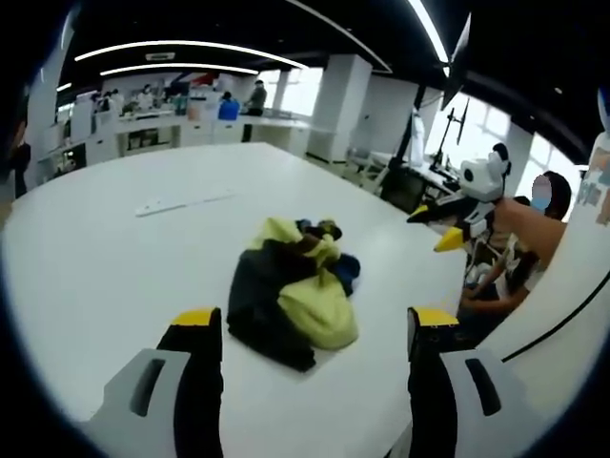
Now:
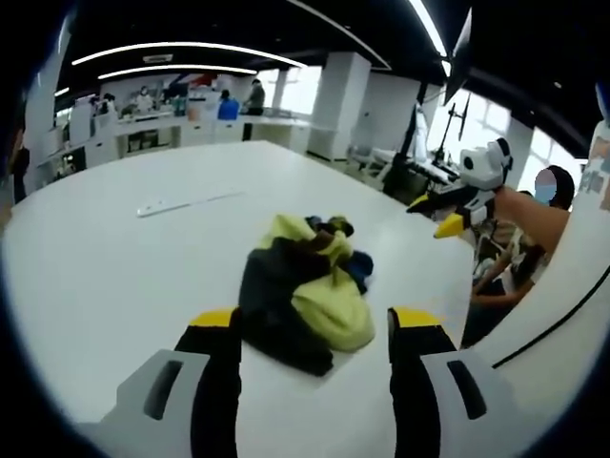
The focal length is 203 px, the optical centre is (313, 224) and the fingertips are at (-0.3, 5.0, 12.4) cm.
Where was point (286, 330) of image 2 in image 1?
[271, 328]
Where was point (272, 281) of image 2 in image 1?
[261, 281]
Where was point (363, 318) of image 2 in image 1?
[346, 318]
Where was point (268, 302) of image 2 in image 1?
[256, 301]
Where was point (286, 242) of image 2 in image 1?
[276, 244]
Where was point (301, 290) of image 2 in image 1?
[287, 290]
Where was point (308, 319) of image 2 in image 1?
[293, 317]
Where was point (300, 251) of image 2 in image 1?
[289, 252]
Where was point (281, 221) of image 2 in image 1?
[272, 224]
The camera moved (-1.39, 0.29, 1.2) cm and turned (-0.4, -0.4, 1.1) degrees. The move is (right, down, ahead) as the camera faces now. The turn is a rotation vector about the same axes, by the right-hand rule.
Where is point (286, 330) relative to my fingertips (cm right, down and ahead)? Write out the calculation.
Match in image 1: (271, 328)
Lens distortion: too large to triangulate
Estimated depth ≈ 18.6 cm
Right of the camera ≈ -2.8 cm
Down from the camera ≈ 10.9 cm
From the fingertips = (right, down, depth) - fingertips = (-2.8, 10.9, 18.6) - (-0.3, 5.0, 12.4) = (-2.5, 5.9, 6.2) cm
Between the fingers? no
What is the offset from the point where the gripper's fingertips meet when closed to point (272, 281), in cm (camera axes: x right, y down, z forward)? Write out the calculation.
Match in image 1: (261, 281)
Lens distortion: small
Corrected for the turn = (261, 281) rotated by (0.4, 0.4, -1.1) degrees = (264, 280)
Parallax in x = 264 - 272 = -8 px, too small to triangulate
Estimated depth ≈ 23.5 cm
Right of the camera ≈ -5.0 cm
Down from the camera ≈ 6.9 cm
From the fingertips = (right, down, depth) - fingertips = (-5.0, 6.9, 23.5) - (-0.3, 5.0, 12.4) = (-4.7, 1.9, 11.1) cm
Between the fingers? no
